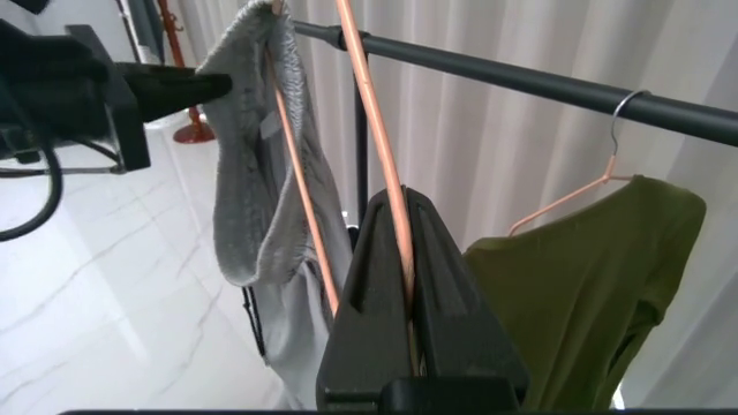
> How long would a straight line from point (684, 383) to point (74, 210) be (centimeters)? Number only.
287.2
> Distance of point (718, 247) relative to point (323, 54) (centimeters)? Number only.
148.9
> Range to point (323, 54) (centimeters)? Number only.
164.2
> Which of these two is further from the camera: point (684, 383), point (718, 247)?
point (684, 383)
> Point (677, 156) and point (403, 25): which one is nearer to the camera?
point (677, 156)
> How far from the camera would you say point (403, 50) is (centimeters)? Number only.
50.2
